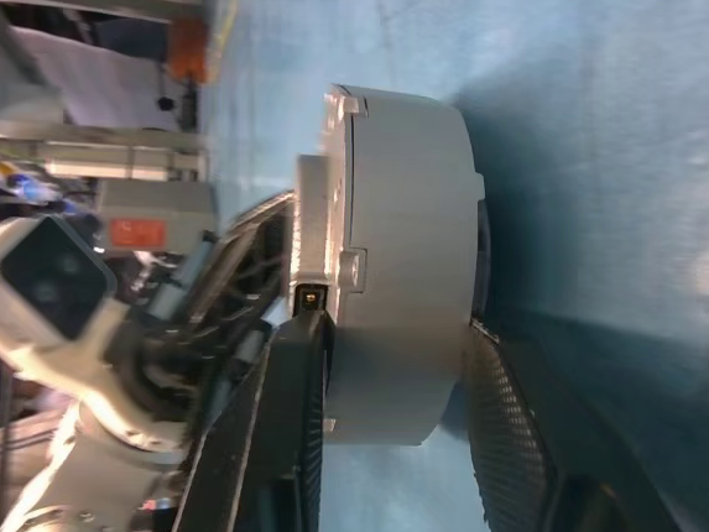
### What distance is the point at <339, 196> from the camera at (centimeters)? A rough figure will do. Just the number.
9

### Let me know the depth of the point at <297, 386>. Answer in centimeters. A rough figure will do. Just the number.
7

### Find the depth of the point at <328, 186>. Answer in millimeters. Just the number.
105

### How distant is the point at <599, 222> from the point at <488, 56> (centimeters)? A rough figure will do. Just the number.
5

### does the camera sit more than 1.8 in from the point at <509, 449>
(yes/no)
Yes

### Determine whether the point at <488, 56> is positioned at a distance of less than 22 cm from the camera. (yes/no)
Yes

